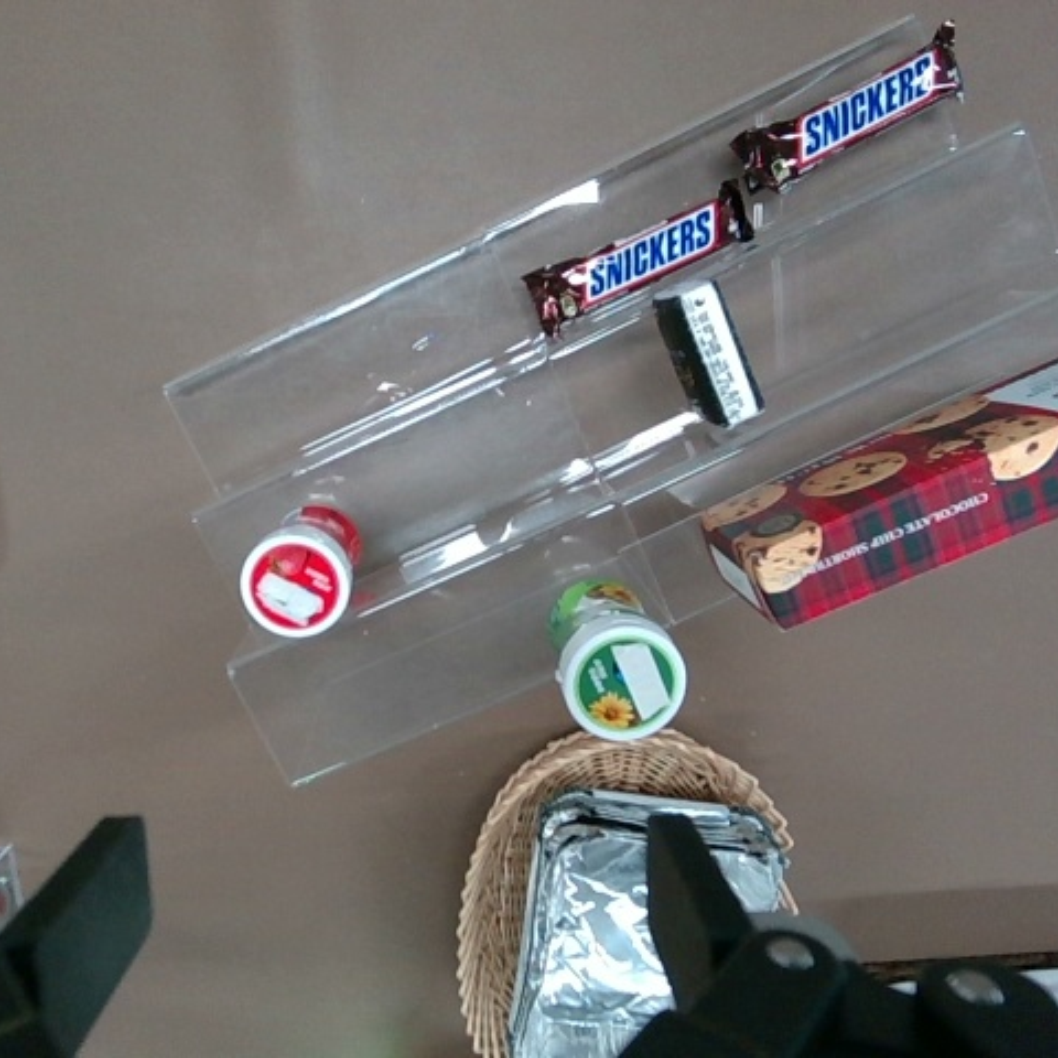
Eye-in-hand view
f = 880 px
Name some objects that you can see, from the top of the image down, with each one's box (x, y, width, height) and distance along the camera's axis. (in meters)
- clear plastic bin: [165, 18, 789, 480], 0.553 m
- chocolate bar: [522, 181, 232, 156], 0.472 m
- red-labeled white container: [240, 505, 121, 132], 0.413 m
- green-lidded white container: [549, 580, 139, 161], 0.366 m
- wicker basket: [458, 730, 336, 328], 0.595 m
- silver foil package: [509, 791, 278, 267], 0.555 m

